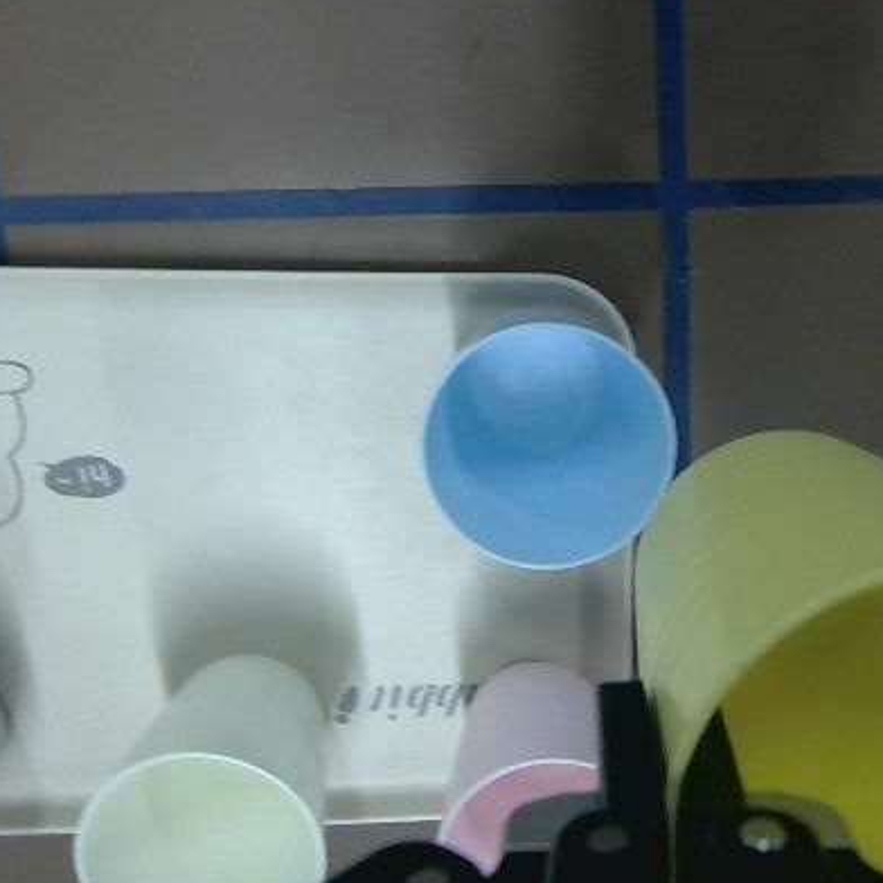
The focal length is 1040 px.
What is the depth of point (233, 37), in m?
0.354
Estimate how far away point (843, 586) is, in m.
0.130
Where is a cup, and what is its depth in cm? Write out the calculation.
Location: (210, 818)
Edge pixels: (106, 782), (323, 782)
Size in the image = 323 − 106 = 217 px
Real size ≈ 6.9 cm
Depth = focal length × real size / size in the image = 1040 × 6.9 / 217 = 33.1 cm
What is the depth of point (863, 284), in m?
0.396
